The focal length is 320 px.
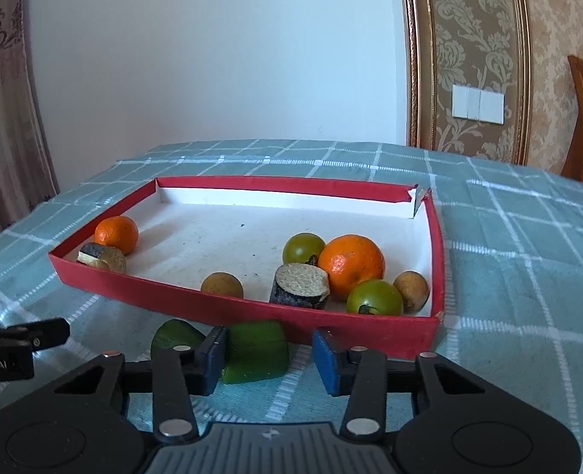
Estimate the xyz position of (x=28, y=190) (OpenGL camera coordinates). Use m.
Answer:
(-0.944, 0.191, -0.860)

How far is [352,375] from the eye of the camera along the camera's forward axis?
8.7 centimetres

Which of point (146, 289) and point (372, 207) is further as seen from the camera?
point (372, 207)

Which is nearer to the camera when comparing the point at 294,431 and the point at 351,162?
the point at 294,431

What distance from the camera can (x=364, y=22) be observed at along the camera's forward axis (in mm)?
717

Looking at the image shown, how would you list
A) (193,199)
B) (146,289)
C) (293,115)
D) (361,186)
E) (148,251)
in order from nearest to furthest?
1. (146,289)
2. (148,251)
3. (361,186)
4. (193,199)
5. (293,115)

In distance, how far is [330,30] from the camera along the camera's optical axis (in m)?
0.736

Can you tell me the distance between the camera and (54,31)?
696mm

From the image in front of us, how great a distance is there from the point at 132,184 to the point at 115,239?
27.1 cm

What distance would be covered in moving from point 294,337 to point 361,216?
0.176m

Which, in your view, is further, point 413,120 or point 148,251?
point 413,120

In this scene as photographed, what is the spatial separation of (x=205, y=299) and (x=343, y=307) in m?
0.087

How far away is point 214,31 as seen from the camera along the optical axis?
2.454 feet

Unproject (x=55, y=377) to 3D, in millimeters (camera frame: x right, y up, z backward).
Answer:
(-155, -90, -152)

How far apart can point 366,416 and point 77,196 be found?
57.8 cm

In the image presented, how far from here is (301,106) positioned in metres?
0.847

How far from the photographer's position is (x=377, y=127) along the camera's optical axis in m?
0.858

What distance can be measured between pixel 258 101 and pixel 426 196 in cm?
68.8

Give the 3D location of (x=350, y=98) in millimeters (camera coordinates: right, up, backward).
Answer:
(169, 388, -826)

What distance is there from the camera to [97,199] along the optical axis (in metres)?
0.437

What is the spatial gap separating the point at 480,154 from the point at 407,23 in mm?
411

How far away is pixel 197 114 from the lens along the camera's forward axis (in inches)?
34.10

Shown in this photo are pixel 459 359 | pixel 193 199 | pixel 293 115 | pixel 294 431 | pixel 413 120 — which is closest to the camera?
pixel 294 431
